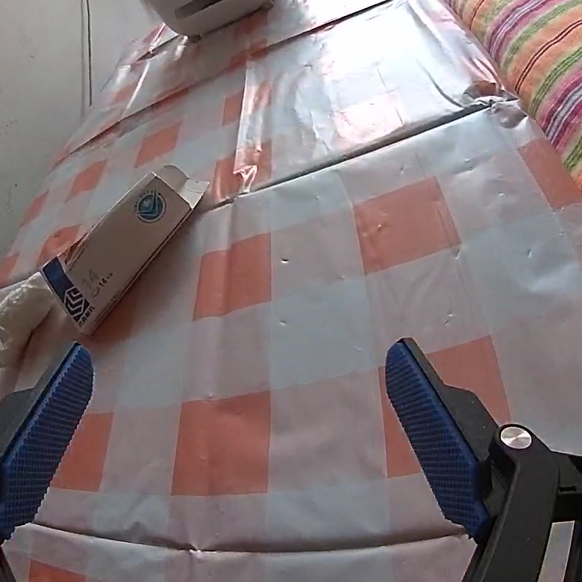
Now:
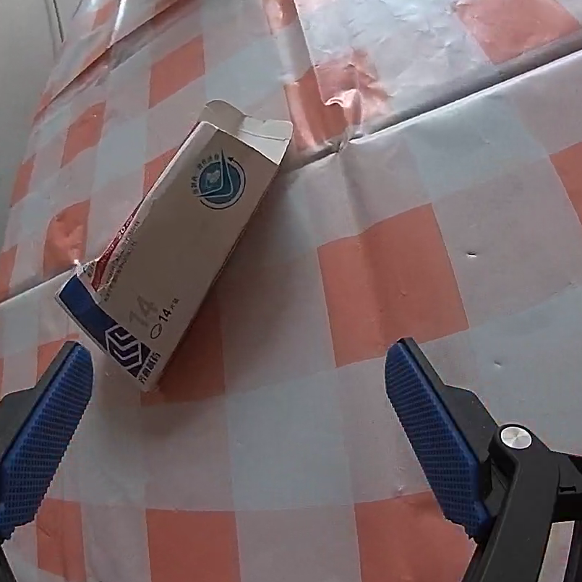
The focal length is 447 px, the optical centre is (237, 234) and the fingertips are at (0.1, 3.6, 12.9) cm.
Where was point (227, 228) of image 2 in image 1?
[151, 237]
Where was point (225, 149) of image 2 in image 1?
[157, 188]
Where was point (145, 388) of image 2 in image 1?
[81, 331]
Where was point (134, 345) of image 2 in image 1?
[80, 301]
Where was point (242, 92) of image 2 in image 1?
[192, 163]
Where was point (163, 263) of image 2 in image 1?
[108, 250]
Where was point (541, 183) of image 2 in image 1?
[342, 221]
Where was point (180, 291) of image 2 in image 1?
[115, 269]
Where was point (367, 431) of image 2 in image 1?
[198, 358]
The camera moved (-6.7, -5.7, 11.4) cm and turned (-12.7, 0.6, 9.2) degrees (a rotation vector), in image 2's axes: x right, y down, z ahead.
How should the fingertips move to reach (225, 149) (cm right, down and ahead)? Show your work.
Same point in image 1: (157, 188)
Lens distortion: small
Corrected for the turn = (157, 188) rotated by (12.7, -0.6, -9.2) degrees = (134, 99)
Parallax in x = 134 - 225 = -91 px
Pixels from centre = 134 - 237 = -103 px
Depth = (focal length * move right - pixels from centre * move ahead) / parallax = (447 * (-6.7) - (-103) * 11.4) / (-91) = (-2994.9 - (-1174.2)) / (-91) = -1820.7 / (-91) = 20.0 cm
Right of the camera = (x - centre x) * depth / focal length = (225 - 237) * 20.0 / 447 = -0.5 cm
Down from the camera = (y - centre y) * depth / focal length = (149 - 234) * 20.0 / 447 = -3.8 cm
From the fingertips = (right, down, depth) - fingertips = (-0.5, -3.8, 20.0) - (0.1, 3.6, 12.9) = (-0.6, -7.4, 7.1) cm
Is that point where the fingertips would close? no
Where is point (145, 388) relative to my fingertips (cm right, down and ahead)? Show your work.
Same point in image 1: (81, 331)
Lens distortion: small
Corrected for the turn = (81, 331) rotated by (12.7, -0.6, -9.2) degrees = (90, 254)
Parallax in y = 254 - 388 = -134 px
Pixels from centre = 254 - 234 = 20 px
Depth = (focal length * move down - pixels from centre * move ahead) / parallax = (447 * (-5.7) - 20 * 11.4) / (-134) = (-2547.9 - 228) / (-134) = -2775.9 / (-134) = 20.7 cm
Right of the camera ≈ -4.5 cm
Down from the camera ≈ 7.6 cm
From the fingertips = (right, down, depth) - fingertips = (-4.5, 7.6, 20.7) - (0.1, 3.6, 12.9) = (-4.6, 4.0, 7.8) cm
Is that point where the fingertips would close? no
